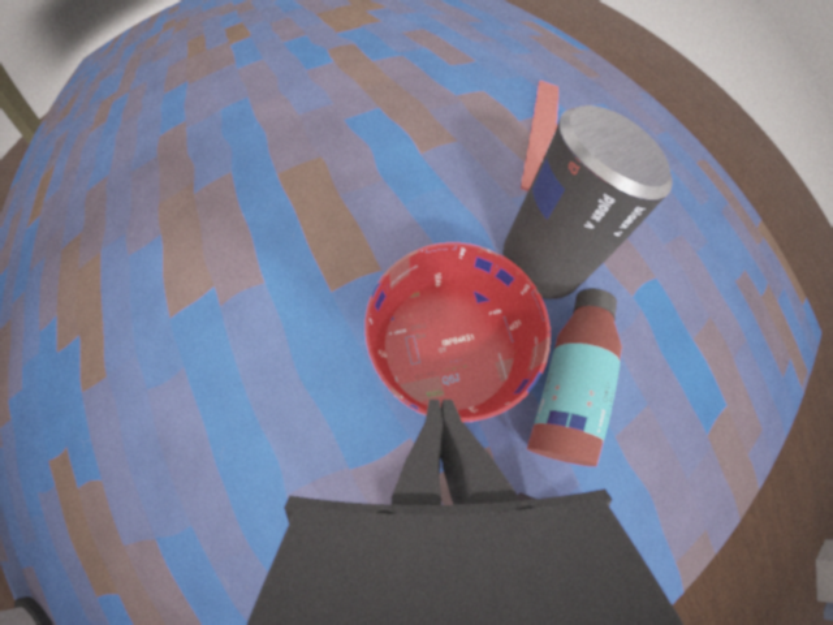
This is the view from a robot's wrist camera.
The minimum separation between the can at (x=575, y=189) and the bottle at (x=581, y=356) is 0.4 centimeters.
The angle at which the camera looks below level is 69°.
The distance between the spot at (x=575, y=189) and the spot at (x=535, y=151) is 17.9 centimeters.
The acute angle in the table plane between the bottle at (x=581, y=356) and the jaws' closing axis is 69°.
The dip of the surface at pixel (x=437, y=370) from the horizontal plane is 0°.
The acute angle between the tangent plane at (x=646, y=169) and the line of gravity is 90°.
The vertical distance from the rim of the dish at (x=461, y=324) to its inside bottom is 3.8 centimeters.
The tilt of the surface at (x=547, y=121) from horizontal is 0°.
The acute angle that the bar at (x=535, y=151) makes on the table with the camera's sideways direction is 71°.
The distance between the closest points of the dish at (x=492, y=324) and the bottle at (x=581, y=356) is 1.3 centimeters.
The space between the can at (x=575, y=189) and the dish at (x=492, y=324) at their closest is 1.6 centimeters.
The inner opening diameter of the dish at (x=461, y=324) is 9.7 centimeters.
